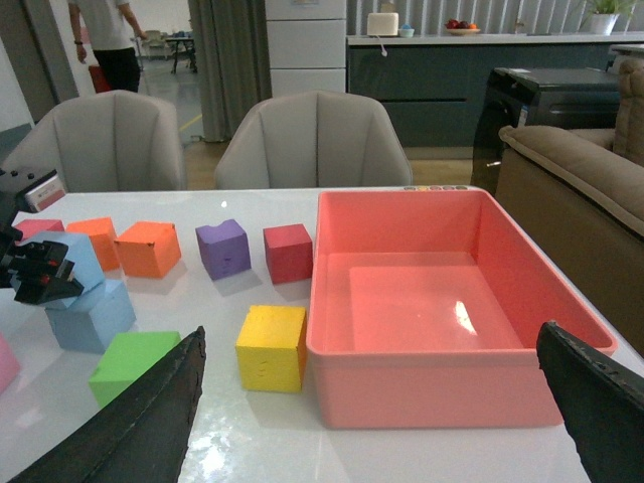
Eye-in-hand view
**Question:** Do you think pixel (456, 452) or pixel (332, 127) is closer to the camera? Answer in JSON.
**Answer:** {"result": "pixel (456, 452)"}

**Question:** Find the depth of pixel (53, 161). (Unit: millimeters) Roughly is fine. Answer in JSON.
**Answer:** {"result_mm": 1028}

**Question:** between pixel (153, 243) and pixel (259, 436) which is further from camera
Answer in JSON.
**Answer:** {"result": "pixel (153, 243)"}

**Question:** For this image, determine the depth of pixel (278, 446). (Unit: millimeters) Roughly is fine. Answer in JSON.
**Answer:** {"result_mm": 362}

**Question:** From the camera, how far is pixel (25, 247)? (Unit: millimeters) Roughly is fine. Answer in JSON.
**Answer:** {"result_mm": 364}

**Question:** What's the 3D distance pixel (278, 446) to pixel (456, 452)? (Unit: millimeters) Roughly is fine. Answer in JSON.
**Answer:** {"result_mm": 159}

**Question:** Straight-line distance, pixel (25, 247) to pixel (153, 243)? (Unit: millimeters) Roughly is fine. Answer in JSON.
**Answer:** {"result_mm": 202}

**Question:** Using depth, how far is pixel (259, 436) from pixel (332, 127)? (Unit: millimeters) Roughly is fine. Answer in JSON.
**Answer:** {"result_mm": 831}

